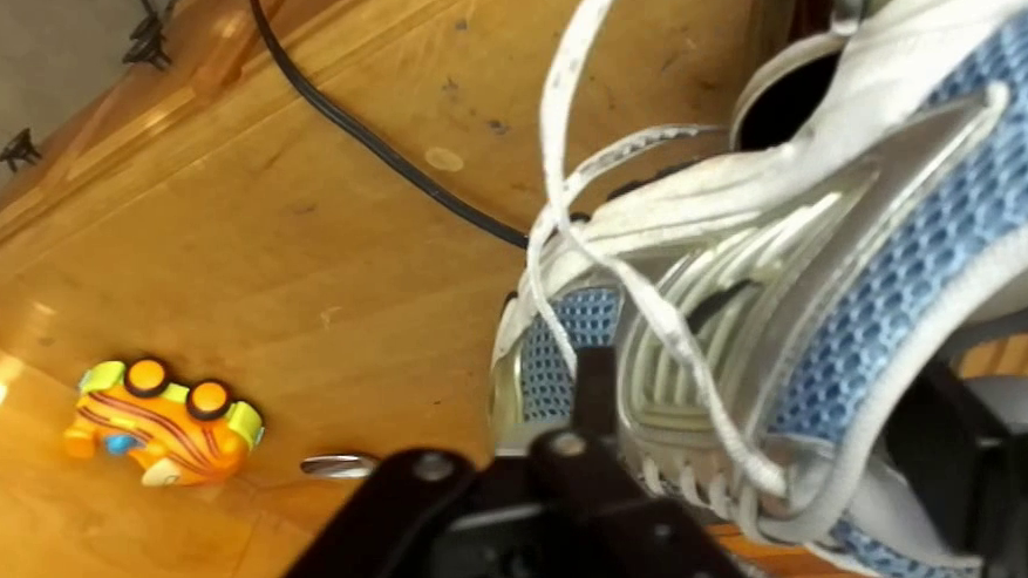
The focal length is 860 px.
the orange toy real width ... 0.08 m.
